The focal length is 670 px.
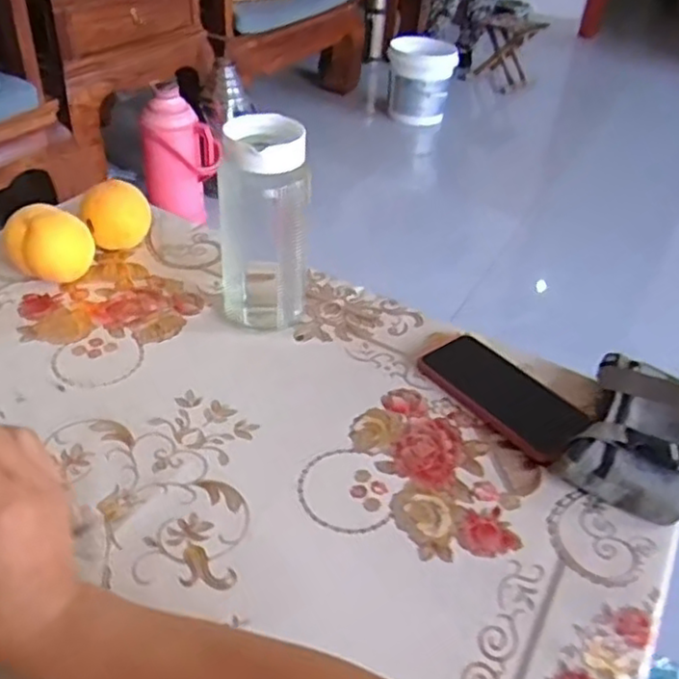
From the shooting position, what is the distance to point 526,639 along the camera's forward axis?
1.520 feet

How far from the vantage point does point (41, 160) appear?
1578 millimetres

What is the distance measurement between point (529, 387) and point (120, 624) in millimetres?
455

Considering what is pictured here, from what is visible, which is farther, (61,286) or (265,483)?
(61,286)

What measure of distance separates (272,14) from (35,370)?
1.94 m

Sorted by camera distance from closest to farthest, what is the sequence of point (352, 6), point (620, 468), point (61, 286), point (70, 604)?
point (70, 604)
point (620, 468)
point (61, 286)
point (352, 6)

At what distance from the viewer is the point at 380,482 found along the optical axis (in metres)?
0.56

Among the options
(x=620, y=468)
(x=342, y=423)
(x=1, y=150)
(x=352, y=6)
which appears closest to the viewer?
(x=620, y=468)

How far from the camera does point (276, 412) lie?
61.2cm

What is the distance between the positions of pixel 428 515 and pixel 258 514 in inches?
5.34

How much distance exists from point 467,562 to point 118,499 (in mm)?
275

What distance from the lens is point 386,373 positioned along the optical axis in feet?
2.19

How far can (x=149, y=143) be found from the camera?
5.476 feet

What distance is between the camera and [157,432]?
58.5 centimetres

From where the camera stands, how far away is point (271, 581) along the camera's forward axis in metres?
0.49

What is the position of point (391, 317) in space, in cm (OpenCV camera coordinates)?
(5.7, -2.4, 73.4)

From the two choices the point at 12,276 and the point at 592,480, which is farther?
the point at 12,276

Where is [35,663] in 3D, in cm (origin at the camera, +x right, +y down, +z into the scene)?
(-15.5, 16.5, 34.3)

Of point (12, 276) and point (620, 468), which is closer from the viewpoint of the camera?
point (620, 468)

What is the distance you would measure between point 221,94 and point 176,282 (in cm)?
123.0

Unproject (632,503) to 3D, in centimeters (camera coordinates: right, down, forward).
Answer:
(24.0, 13.4, 54.5)

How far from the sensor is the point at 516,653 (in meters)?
0.46

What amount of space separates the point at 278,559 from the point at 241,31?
1901 mm
